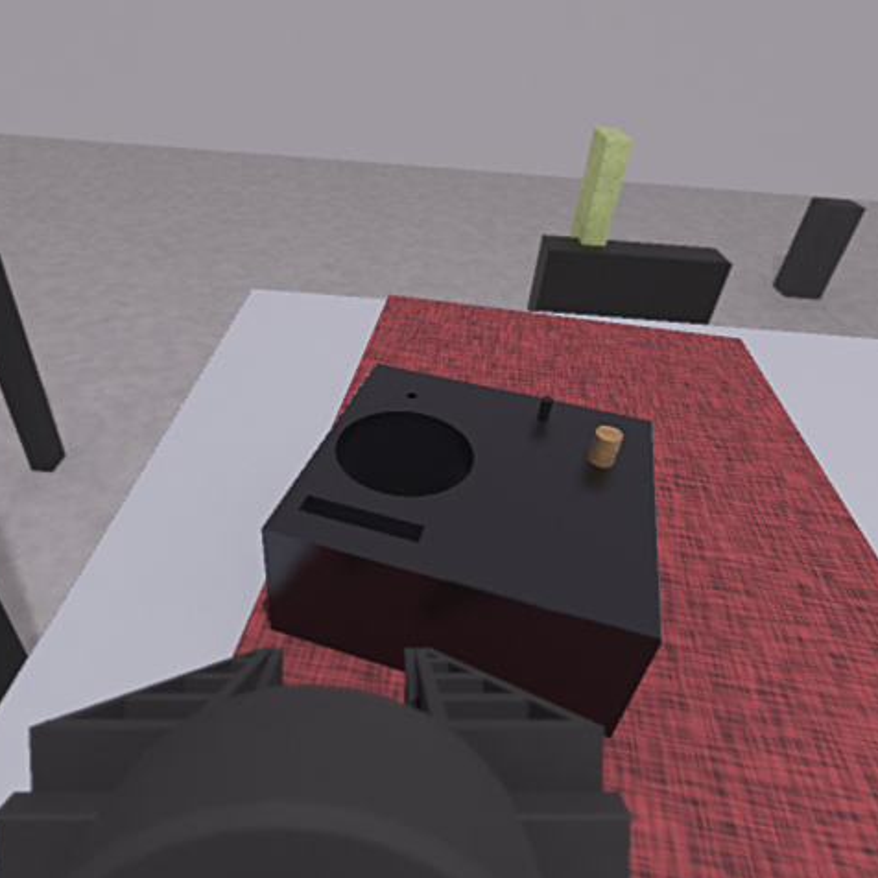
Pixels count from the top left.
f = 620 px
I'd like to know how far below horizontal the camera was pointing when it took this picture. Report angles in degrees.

36°

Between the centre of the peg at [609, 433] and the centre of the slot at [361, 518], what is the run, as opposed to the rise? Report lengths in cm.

9.9 centimetres

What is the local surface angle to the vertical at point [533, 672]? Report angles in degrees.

0°

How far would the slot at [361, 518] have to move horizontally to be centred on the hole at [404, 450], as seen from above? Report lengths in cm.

4.1 centimetres

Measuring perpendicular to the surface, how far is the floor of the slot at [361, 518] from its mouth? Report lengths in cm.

0.6 centimetres

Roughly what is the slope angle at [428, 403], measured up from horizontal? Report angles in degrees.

0°

